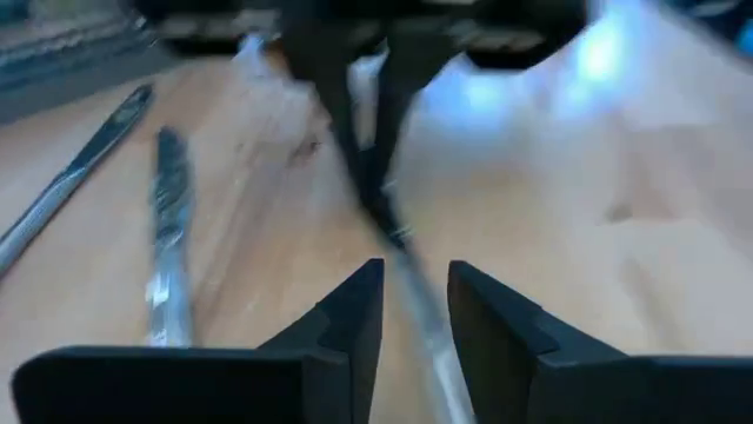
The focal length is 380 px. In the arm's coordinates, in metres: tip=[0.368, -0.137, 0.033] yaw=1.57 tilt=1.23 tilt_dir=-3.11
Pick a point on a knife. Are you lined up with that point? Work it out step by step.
Knife: pixel (126, 116)
Going straight down, the gripper lands at: (417, 353)
Offset right in the image ≈ -0.200 m
Offset up in the image ≈ 0.188 m
Image right, in the arm's axes = (cos(yaw), sin(yaw)) = (cos(1.57), sin(1.57)) = (0.001, 1.000)
Image up, in the arm's axes = (-sin(yaw), cos(yaw)) = (-1.000, 0.001)
Move = offset right × image right + offset up × image up = -0.200 × (0.001, 1.000) + 0.188 × (-1.000, 0.001) = (-0.188, -0.200) m
Goal = tip + move = (0.368, -0.137) + (-0.188, -0.200) = (0.180, -0.337) m
Length of the move = √((-0.188)² + (-0.200)²) = 0.274 m
Lined up (within 0.02 m)? 0.274 ≥ 0.02, so no
